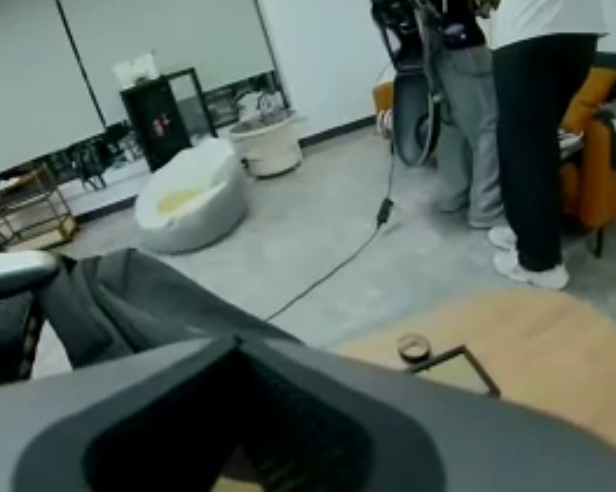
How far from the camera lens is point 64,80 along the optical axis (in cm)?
233.2

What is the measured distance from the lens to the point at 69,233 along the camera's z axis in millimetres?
2548

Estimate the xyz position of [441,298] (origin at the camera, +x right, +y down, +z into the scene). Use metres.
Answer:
(0.483, 0.198, 1.294)

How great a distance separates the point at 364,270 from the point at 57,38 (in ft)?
9.78

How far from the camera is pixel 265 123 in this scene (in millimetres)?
2728

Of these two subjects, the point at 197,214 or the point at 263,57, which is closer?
the point at 197,214

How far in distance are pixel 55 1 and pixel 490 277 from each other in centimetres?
351.7

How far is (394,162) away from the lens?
2.35m

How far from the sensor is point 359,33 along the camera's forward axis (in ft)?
8.90

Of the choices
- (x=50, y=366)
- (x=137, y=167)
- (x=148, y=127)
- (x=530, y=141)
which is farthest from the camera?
(x=137, y=167)

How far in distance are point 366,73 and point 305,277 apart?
7.160ft

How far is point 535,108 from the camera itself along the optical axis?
907mm

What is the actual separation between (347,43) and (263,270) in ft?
7.21

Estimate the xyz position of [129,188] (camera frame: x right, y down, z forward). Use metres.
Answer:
(-1.522, -0.458, 2.760)

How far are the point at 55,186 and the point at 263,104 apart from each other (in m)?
1.94

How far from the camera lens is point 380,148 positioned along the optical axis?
8.630 ft

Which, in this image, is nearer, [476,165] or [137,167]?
[476,165]

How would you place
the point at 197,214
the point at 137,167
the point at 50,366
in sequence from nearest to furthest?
the point at 50,366 → the point at 197,214 → the point at 137,167

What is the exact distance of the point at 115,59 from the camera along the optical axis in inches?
94.46

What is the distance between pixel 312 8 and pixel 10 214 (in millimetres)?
3154

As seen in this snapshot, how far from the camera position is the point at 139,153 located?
2791mm

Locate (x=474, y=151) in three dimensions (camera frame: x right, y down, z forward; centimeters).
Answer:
(71.6, -37.8, 142.9)

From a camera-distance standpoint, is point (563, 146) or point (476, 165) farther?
point (476, 165)
